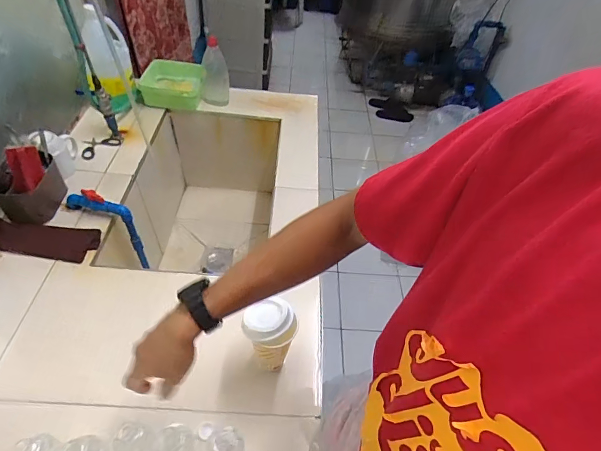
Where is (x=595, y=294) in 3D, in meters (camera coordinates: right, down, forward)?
(0.155, 0.036, 0.198)

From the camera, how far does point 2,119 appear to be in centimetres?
92.0

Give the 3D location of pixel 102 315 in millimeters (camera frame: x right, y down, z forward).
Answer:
(-437, 199, 833)

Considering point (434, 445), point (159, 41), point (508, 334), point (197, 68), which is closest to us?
point (508, 334)

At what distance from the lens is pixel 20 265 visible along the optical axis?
33.45 inches

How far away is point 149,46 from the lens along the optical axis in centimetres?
168.8

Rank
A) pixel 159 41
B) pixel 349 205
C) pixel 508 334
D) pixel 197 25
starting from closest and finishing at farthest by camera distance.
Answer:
pixel 508 334 < pixel 349 205 < pixel 159 41 < pixel 197 25

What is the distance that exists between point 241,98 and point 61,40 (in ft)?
1.917

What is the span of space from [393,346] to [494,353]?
0.538ft

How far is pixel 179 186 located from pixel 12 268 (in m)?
0.731

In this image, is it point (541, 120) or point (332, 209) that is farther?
point (332, 209)

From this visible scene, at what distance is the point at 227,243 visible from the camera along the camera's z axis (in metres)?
1.429

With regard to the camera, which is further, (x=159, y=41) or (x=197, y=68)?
(x=159, y=41)

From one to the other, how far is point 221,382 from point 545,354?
0.603 m

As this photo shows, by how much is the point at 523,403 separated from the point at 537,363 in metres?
0.027

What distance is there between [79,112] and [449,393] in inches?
51.38

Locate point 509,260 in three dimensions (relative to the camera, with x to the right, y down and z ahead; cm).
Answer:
(13.8, 2.3, 25.0)

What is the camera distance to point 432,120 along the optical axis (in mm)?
2027

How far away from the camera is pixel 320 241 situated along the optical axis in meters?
0.477

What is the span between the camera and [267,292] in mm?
486

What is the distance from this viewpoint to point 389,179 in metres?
0.392

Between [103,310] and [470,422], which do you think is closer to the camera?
[470,422]

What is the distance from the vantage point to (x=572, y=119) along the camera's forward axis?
0.230m
